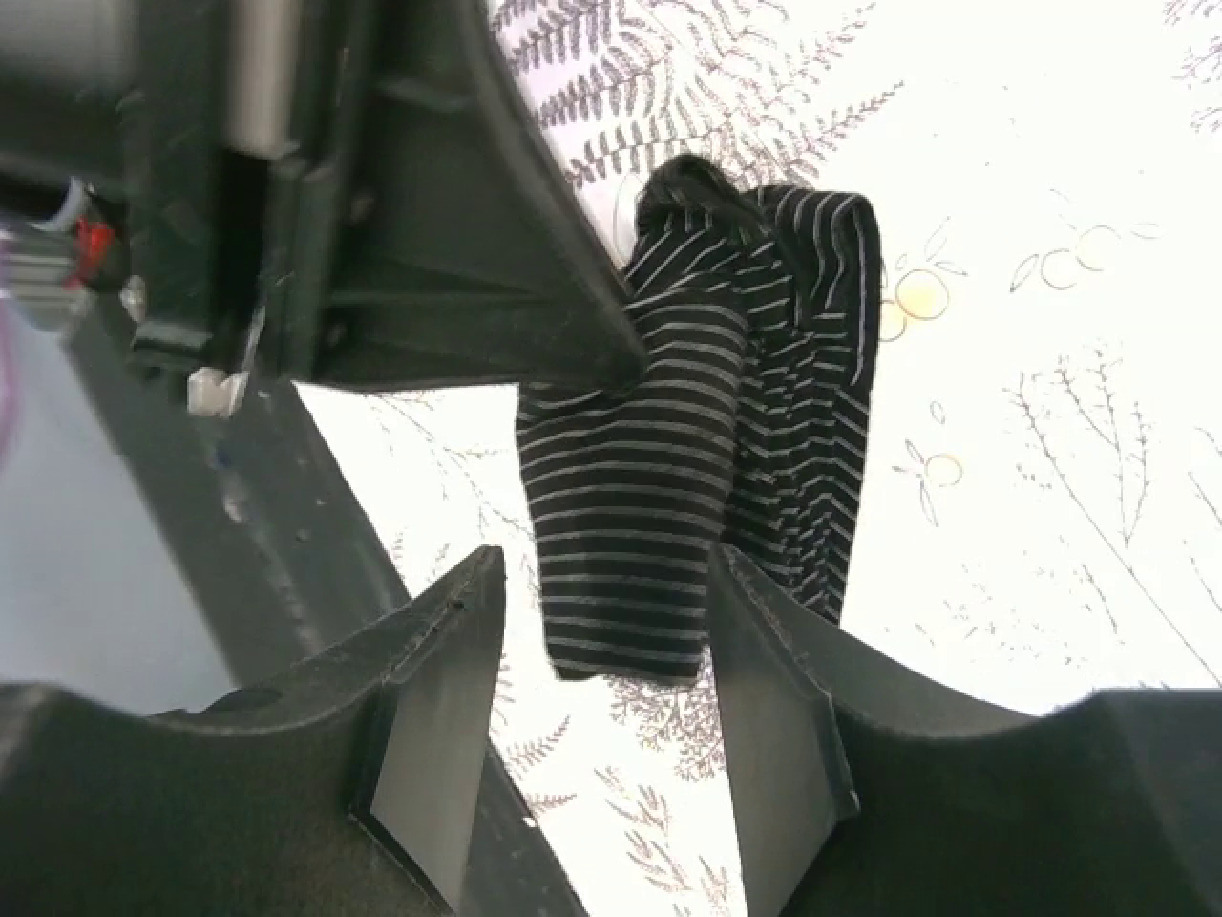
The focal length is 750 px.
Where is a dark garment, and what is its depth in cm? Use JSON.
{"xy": [736, 447], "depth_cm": 18.9}
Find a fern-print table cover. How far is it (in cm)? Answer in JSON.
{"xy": [1028, 142], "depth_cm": 16.5}
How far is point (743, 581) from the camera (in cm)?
12.0
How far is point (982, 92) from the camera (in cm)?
16.8
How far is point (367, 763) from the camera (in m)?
0.067
